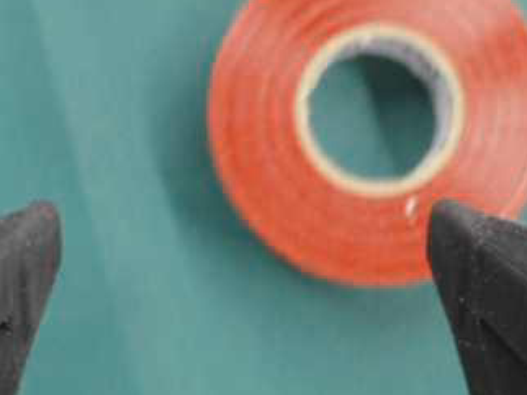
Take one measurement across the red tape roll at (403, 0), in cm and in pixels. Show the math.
Physical span ≈ 7.4 cm
Opposite edges: (238, 207), (516, 8)
Span in pixels = √((516 − 238)² + (207 − 8)²) = 342 px
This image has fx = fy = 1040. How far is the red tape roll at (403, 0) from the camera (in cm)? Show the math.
Depth = focal length × physical span ÷ span in pixels = 1040 × 7.4 ÷ 342 = 22.5 cm
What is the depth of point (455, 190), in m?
0.226
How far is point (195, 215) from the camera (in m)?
0.242
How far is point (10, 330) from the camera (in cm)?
14.5
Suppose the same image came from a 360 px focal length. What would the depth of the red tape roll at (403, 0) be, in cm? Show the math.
Depth = focal length × physical span ÷ span in pixels = 360 × 7.4 ÷ 342 = 7.8 cm
